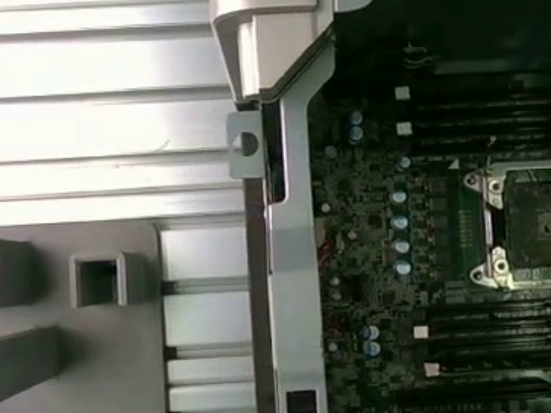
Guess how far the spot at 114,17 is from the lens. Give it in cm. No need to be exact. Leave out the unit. 39
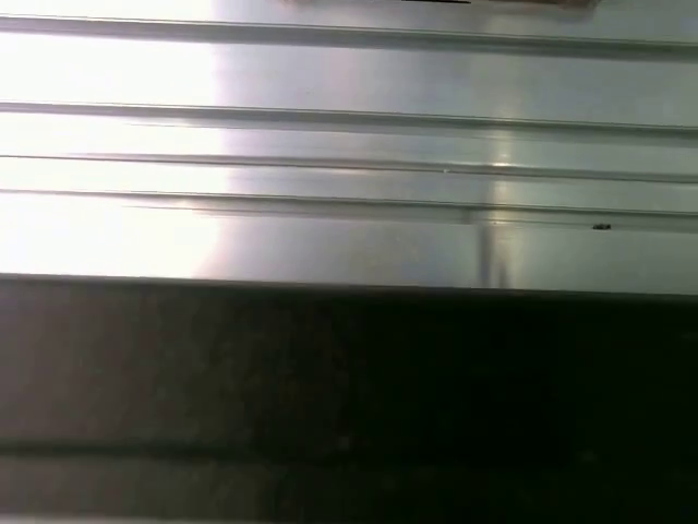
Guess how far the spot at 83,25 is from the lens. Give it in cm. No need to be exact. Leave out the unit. 20
